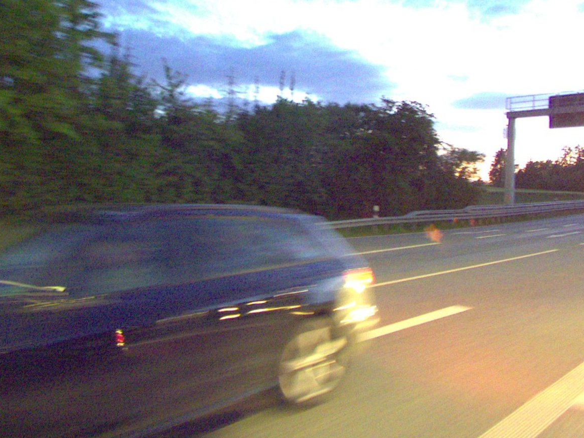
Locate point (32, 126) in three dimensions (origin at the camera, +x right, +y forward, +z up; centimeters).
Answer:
(-1017, 1834, 350)

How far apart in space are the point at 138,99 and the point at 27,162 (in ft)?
29.4

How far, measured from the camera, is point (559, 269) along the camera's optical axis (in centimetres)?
1143

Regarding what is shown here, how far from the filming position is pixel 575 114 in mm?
37638

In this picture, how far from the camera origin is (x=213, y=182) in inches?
895

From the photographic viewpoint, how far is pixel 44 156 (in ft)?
57.9

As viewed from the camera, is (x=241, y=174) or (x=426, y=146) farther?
(x=426, y=146)

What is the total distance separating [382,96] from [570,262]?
883 inches

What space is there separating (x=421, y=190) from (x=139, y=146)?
67.5 ft

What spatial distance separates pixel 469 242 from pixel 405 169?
15.5 meters

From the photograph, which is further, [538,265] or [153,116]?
[153,116]

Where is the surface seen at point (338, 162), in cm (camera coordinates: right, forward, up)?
(248, 2842, 301)

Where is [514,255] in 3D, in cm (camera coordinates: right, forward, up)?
(569, 1409, -89)

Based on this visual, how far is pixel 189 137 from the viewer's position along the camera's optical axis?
22.5 metres

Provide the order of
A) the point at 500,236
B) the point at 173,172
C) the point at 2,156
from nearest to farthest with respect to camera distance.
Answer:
the point at 2,156, the point at 500,236, the point at 173,172

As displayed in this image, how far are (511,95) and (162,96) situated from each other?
26321mm

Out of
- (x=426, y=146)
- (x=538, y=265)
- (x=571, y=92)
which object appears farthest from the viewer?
(x=571, y=92)

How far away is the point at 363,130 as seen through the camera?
30.7 m

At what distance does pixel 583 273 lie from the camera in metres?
10.9

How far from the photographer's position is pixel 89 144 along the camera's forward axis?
61.4 feet

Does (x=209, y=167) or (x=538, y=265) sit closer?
(x=538, y=265)

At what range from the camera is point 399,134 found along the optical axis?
32.3 meters

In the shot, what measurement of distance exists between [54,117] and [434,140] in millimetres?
23167
